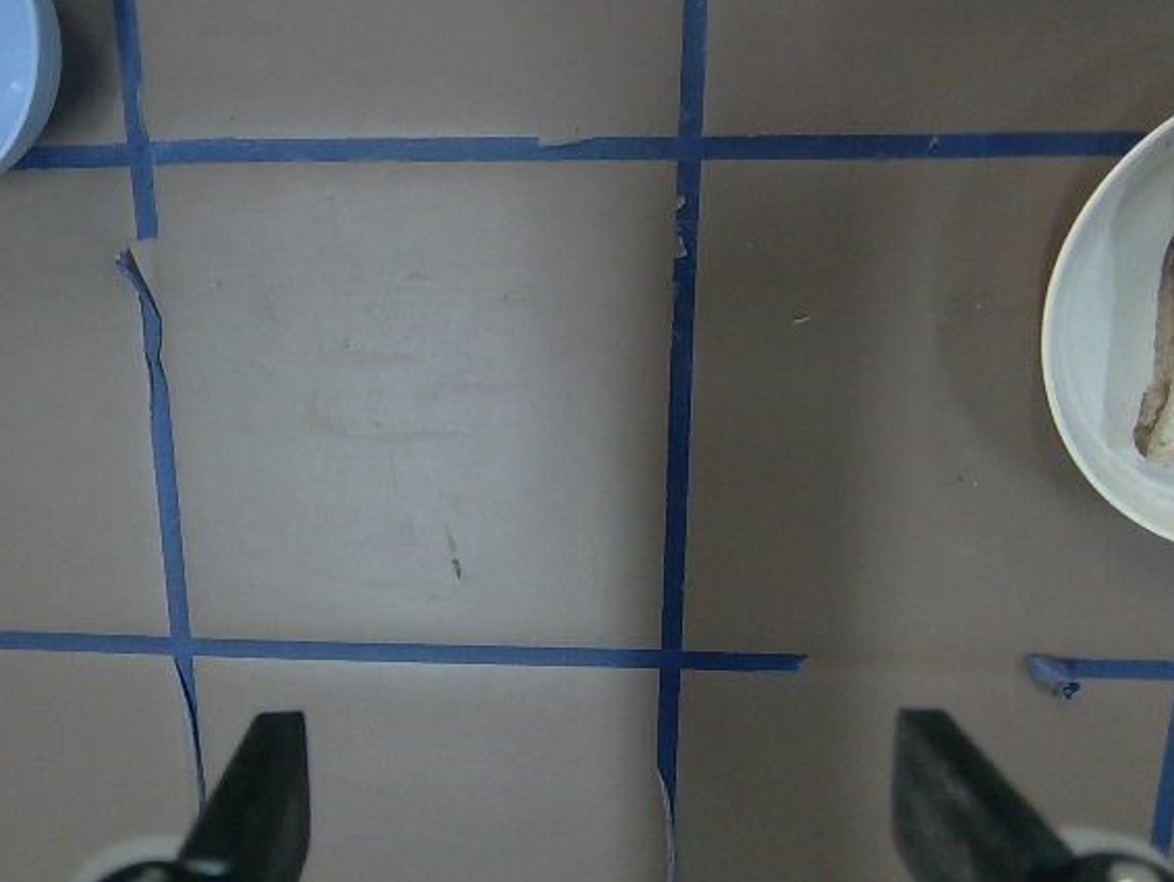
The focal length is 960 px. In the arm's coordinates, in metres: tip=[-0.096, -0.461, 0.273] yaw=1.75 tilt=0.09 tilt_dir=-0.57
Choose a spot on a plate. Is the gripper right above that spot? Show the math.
Plate: at (1094, 389)
Spot straight below the gripper: (586, 406)
Offset right in the image ≈ 0.218 m
Offset up in the image ≈ 0.006 m
Image right, in the arm's axes = (cos(yaw), sin(yaw)) = (cos(1.75), sin(1.75)) = (-0.178, 0.984)
Image up, in the arm's axes = (-sin(yaw), cos(yaw)) = (-0.984, -0.178)
Move = offset right · image right + offset up · image up = 0.218 · (-0.178, 0.984) + 0.006 · (-0.984, -0.178) = (-0.045, 0.213) m
Target = tip + move = (-0.096, -0.461) + (-0.045, 0.213) = (-0.141, -0.248) m
Distance to move = √((-0.045)² + 0.213²) = 0.218 m
Lined up (within 0.02 m)? 0.218 ≥ 0.02, so no
